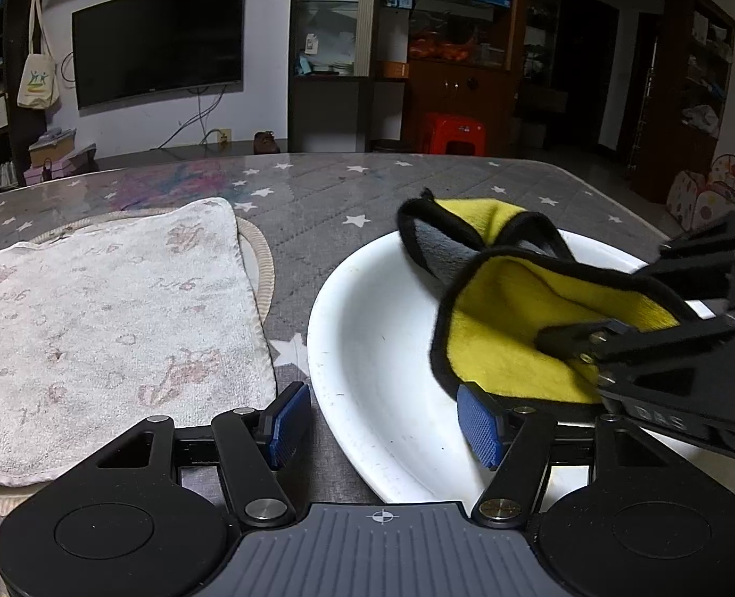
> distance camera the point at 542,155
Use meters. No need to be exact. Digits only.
3.50
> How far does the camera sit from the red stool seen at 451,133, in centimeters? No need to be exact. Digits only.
195
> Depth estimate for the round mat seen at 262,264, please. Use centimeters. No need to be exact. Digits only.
27
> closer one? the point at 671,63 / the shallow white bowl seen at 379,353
shallow white bowl seen at 379,353
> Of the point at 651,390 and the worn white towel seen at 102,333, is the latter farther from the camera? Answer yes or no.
Yes.
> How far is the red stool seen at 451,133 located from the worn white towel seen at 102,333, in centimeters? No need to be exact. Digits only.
206
